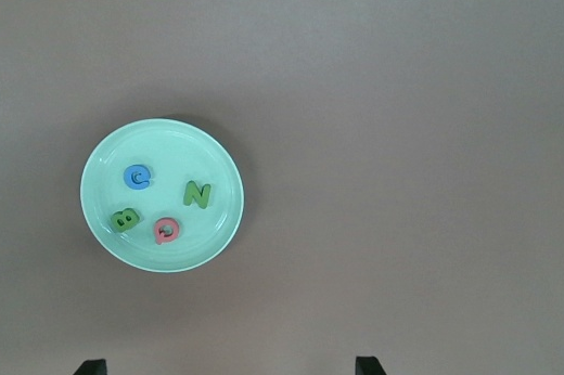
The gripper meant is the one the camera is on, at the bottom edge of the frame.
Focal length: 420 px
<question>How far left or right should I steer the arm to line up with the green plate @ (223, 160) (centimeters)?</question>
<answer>Left by 3.0 cm.</answer>
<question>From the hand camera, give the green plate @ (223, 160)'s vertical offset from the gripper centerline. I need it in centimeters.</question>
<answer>Up by 8.1 cm.</answer>
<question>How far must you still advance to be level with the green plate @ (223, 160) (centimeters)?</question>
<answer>About 36.9 cm.</answer>
